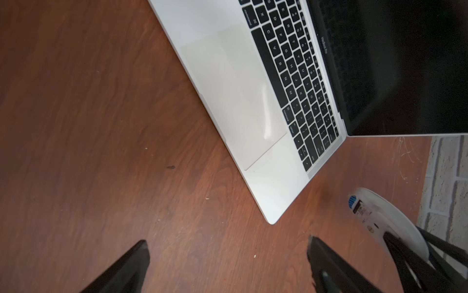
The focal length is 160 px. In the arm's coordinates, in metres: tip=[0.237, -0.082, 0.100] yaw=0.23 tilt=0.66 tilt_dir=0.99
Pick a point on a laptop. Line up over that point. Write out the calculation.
Laptop: pixel (306, 73)
Going straight down, the gripper lands at: (189, 199)
Gap right in the picture ~ 0.170 m
Gap up in the picture ~ 0.151 m
Picture right, in the arm's axes = (cos(yaw), sin(yaw)) = (cos(0.23), sin(0.23)) = (0.974, 0.228)
Picture up, in the arm's axes = (-sin(yaw), cos(yaw)) = (-0.228, 0.974)
Move = gap right * picture right + gap up * picture up = 0.170 * (0.974, 0.228) + 0.151 * (-0.228, 0.974) = (0.131, 0.186) m
Goal = tip + move = (0.237, -0.082) + (0.131, 0.186) = (0.368, 0.104) m
Length of the move = sqrt(0.131**2 + 0.186**2) = 0.228 m
Lined up already (within 0.02 m)? 0.228 >= 0.02, so no
